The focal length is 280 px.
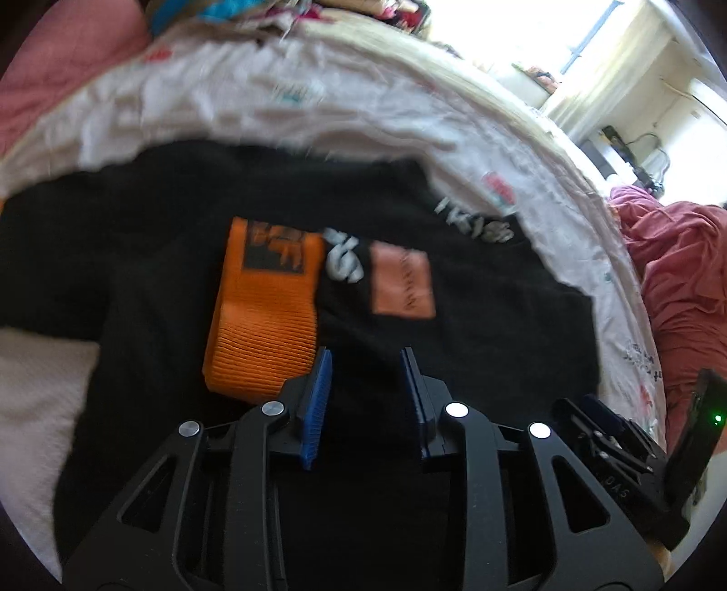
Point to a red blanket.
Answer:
(682, 272)

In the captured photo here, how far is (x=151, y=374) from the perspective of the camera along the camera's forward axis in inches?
3.43

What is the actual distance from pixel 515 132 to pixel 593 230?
0.925 feet

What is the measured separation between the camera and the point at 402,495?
10.6 centimetres

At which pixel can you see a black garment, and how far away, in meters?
(181, 237), 0.125 meters

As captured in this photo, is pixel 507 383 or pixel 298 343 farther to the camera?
pixel 507 383

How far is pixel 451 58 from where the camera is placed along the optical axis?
957 mm

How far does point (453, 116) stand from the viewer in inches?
15.27

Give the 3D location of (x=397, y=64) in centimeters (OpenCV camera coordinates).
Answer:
(6.8, -44.3, 41.5)

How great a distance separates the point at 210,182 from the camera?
0.147m

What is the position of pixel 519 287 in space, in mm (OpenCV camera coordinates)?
(139, -3, 223)

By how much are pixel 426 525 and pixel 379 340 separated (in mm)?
104

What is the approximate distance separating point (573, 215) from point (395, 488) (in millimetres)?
553

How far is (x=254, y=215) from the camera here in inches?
5.96

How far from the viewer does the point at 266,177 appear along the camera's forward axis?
0.550 feet

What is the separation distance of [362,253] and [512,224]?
0.616 feet

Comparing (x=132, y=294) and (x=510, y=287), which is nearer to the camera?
(x=132, y=294)

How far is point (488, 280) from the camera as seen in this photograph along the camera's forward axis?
0.211m

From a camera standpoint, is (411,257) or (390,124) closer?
(411,257)
